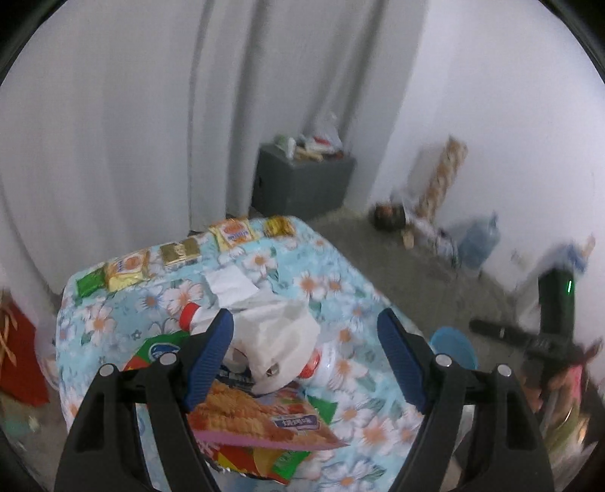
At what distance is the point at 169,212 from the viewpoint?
0.964 m

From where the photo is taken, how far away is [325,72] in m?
1.095

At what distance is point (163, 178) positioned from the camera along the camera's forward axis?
2.753ft

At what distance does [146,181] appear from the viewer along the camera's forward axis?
787 millimetres

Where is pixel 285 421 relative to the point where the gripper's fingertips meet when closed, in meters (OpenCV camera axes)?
(-0.014, 0.101, 0.026)

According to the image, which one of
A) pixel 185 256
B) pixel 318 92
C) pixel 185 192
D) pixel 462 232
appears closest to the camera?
pixel 185 256

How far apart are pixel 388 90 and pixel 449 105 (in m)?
0.615

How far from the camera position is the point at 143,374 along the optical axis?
2.56 inches

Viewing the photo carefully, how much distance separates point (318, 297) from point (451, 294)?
1230 mm

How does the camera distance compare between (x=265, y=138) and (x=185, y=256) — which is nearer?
(x=185, y=256)

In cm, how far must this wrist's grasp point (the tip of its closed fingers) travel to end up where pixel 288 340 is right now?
10.3

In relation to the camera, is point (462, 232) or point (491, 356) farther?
point (462, 232)

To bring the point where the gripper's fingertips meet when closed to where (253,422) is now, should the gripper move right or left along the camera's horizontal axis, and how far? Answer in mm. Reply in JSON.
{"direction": "left", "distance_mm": 37}

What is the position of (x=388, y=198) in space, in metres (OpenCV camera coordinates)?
(0.704, -0.466, 1.779)

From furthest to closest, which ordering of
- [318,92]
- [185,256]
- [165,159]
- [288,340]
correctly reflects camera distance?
[318,92] → [165,159] → [185,256] → [288,340]

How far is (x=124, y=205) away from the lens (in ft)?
2.522

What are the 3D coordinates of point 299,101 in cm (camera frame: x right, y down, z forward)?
(-2.1, -89.7, 115.2)

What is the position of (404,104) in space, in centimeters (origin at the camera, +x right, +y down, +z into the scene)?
(62.6, -93.0, 112.3)

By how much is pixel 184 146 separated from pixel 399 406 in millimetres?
1105

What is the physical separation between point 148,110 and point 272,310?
895mm

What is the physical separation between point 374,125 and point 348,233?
74.6 centimetres

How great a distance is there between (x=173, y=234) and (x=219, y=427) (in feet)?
3.658

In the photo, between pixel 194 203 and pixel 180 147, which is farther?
pixel 194 203

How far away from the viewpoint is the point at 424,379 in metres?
0.068

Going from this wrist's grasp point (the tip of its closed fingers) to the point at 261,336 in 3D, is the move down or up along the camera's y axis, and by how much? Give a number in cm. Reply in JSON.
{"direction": "down", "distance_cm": 4.5}

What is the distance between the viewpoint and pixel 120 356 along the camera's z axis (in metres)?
0.224

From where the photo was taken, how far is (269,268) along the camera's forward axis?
1.335 ft
